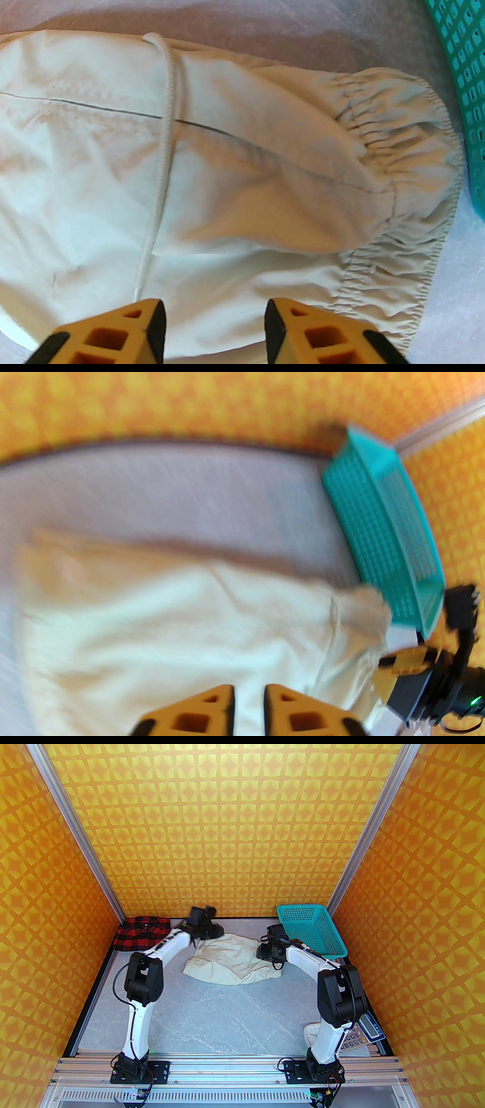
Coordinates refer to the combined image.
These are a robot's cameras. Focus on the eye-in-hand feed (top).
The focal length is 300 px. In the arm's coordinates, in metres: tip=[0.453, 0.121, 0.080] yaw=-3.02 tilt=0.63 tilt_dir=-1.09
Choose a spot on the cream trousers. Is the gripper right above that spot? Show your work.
Cream trousers: at (69, 178)
Going straight down, the gripper lands at: (238, 259)
Error right in the image ≈ -0.101 m
Error up in the image ≈ 0.044 m
Image right, in the arm's axes = (cos(yaw), sin(yaw)) = (cos(-3.02), sin(-3.02)) = (-0.993, -0.121)
Image up, in the arm's axes = (-sin(yaw), cos(yaw)) = (0.121, -0.993)
Move = error right × image right + error up × image up = -0.101 × (-0.993, -0.121) + 0.044 × (0.121, -0.993) = (0.106, -0.031) m
Goal = tip + move = (0.453, 0.121) + (0.106, -0.031) = (0.559, 0.090) m
Distance to move = √(0.106² + (-0.031)²) = 0.110 m
Lined up (within 0.02 m)? 0.110 ≥ 0.02, so no
